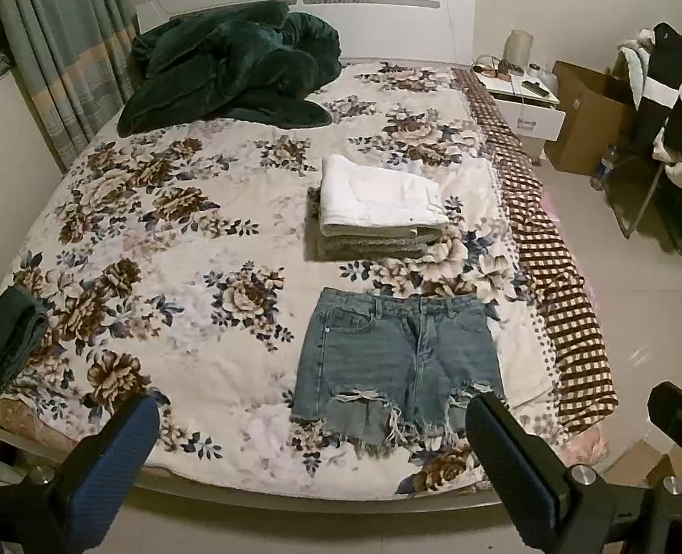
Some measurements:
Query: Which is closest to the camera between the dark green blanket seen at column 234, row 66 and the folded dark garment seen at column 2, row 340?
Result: folded dark garment
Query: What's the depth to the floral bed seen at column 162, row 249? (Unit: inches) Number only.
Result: 37.5
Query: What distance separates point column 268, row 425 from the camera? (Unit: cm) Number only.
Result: 71.0
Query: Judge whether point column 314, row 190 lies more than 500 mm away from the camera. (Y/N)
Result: Y
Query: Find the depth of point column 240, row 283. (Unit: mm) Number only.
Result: 889
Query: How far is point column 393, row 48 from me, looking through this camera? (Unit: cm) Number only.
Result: 176.6
